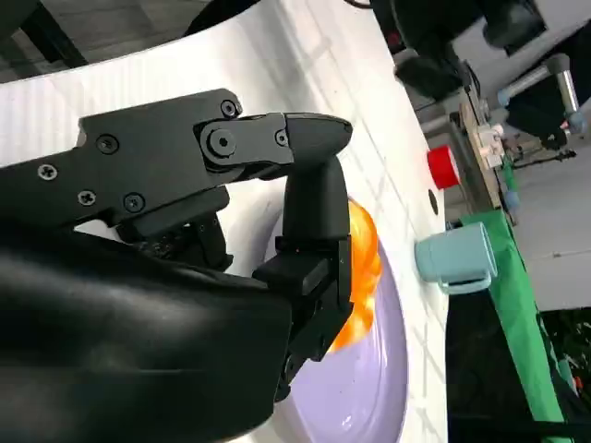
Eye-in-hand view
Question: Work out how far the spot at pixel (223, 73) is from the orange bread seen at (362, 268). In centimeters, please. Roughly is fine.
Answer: 18 cm

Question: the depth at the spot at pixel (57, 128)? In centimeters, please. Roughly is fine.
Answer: 15 cm

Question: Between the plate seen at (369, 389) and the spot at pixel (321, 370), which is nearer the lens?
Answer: The spot at pixel (321, 370)

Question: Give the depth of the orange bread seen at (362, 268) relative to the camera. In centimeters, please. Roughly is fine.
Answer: 28 cm

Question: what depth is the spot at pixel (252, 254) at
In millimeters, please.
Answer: 238 mm

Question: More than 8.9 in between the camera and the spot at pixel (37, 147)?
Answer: No

